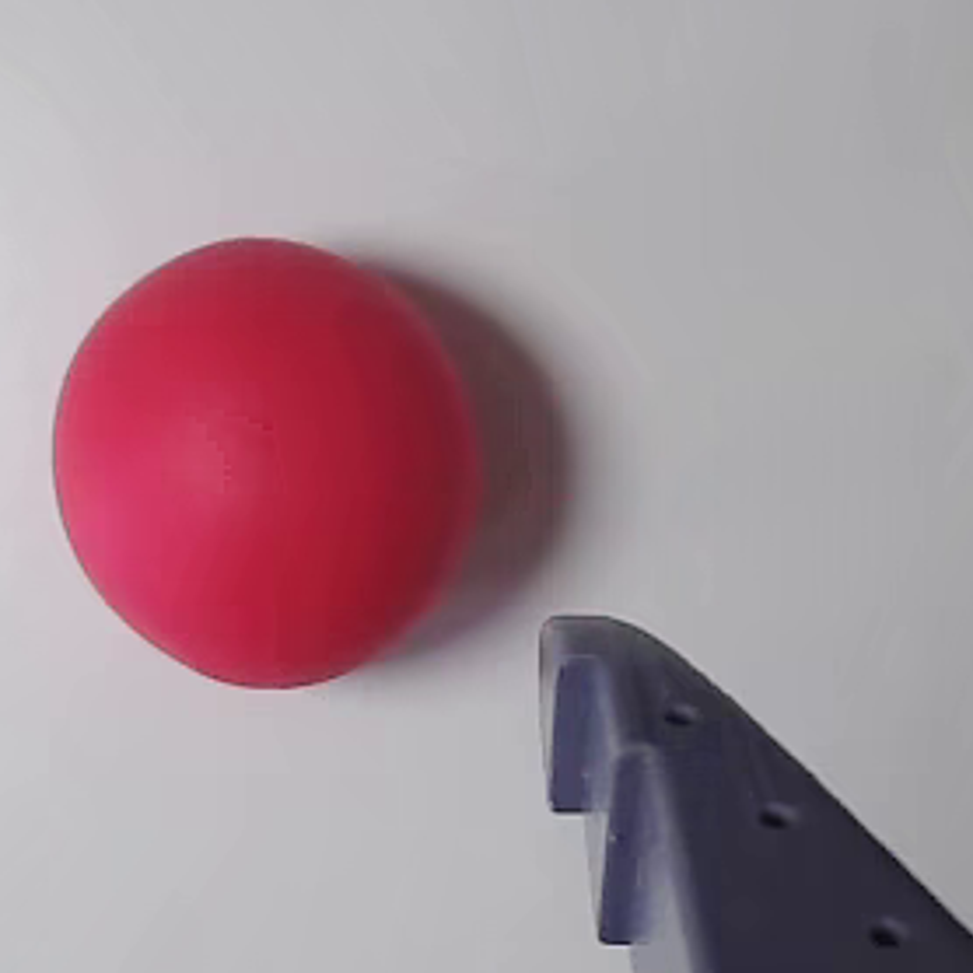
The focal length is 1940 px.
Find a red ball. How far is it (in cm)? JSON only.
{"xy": [267, 474], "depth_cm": 24.7}
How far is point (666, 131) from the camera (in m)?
0.306
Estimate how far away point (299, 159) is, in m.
0.304
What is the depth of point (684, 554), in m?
0.300
